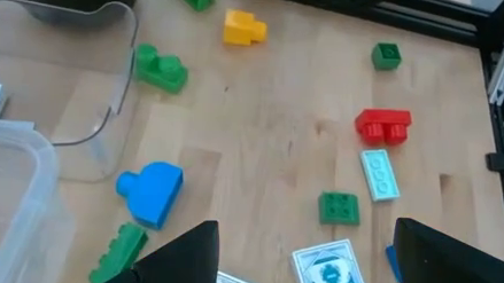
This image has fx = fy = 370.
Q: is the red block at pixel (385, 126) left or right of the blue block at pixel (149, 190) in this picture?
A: Right.
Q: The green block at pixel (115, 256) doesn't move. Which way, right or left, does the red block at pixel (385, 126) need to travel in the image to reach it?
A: Left.
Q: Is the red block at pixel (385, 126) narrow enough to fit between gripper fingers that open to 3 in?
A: Yes.
